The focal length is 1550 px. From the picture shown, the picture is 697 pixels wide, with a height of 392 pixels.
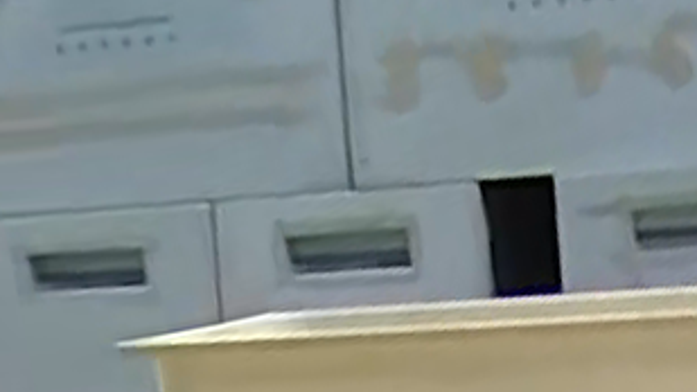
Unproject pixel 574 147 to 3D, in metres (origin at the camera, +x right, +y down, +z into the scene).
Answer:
(0.232, -0.050, 1.584)

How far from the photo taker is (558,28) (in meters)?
1.509

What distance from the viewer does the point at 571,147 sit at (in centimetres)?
158.6

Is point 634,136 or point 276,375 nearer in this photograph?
point 276,375

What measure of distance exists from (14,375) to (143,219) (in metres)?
0.285

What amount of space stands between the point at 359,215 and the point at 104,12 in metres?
0.340

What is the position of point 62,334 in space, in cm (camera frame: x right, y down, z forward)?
(-32.0, 15.7, 177.5)

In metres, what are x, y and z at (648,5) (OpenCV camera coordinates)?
(0.290, -0.185, 1.492)

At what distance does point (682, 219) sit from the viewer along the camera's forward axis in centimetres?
156.9

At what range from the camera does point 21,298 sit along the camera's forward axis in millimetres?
1715

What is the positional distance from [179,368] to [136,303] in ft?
3.456

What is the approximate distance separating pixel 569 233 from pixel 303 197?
29.1 centimetres

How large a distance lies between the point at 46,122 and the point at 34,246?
132 mm

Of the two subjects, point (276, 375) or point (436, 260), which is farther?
point (436, 260)

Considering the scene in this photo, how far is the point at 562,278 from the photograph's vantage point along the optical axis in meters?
1.749

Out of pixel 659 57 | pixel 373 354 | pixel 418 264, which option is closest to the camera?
pixel 373 354

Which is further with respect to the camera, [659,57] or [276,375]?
[659,57]

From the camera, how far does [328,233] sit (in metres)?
1.709

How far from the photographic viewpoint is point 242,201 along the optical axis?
166.9cm

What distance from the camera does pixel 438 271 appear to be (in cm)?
171.2

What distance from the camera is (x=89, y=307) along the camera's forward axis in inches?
68.67

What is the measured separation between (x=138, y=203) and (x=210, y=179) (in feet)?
0.278

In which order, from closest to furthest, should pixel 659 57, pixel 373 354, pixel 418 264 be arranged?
pixel 373 354 → pixel 659 57 → pixel 418 264
